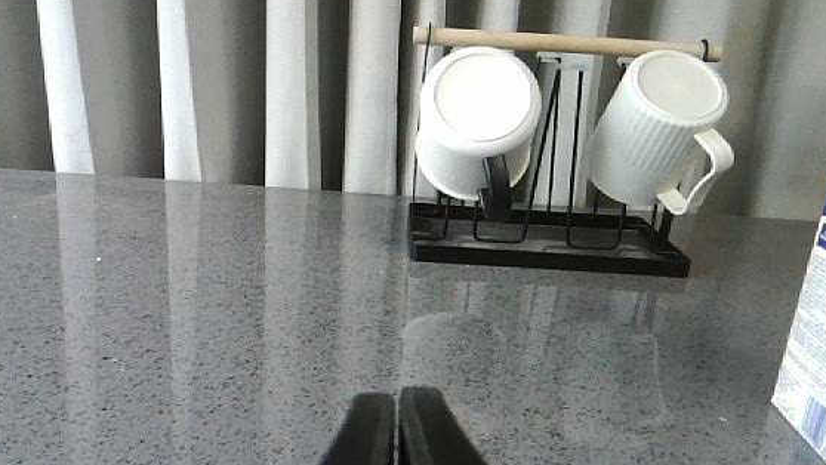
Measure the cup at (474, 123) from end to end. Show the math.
Real size: about 11.3 cm
Endpoints: (458, 197), (492, 47)
Size in pixels = sqrt((492 - 458)^2 + (197 - 47)^2) = 154 px
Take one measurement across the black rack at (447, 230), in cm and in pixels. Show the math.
Real size: about 17.8 cm
Endpoints: (547, 267), (560, 56)
Size in pixels = sqrt((560 - 547)^2 + (267 - 56)^2) = 211 px
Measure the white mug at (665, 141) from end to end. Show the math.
Real size: about 11.6 cm
Endpoints: (633, 204), (707, 64)
Size in pixels = sqrt((707 - 633)^2 + (204 - 64)^2) = 158 px
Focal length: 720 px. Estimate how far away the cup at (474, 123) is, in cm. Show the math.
Depth = focal length * real size / size in pixels = 720 * 11.3 / 154 = 52.8 cm
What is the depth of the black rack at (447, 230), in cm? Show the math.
Depth = focal length * real size / size in pixels = 720 * 17.8 / 211 = 60.7 cm
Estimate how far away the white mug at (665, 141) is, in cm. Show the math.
Depth = focal length * real size / size in pixels = 720 * 11.6 / 158 = 52.9 cm
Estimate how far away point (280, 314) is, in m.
0.470
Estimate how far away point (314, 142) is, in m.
0.762
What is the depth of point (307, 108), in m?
0.744
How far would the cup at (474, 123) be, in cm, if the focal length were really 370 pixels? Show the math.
Depth = focal length * real size / size in pixels = 370 * 11.3 / 154 = 27.1 cm
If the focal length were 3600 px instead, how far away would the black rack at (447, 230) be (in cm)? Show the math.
Depth = focal length * real size / size in pixels = 3600 * 17.8 / 211 = 303.7 cm
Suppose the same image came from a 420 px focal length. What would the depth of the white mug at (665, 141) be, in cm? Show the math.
Depth = focal length * real size / size in pixels = 420 * 11.6 / 158 = 30.8 cm
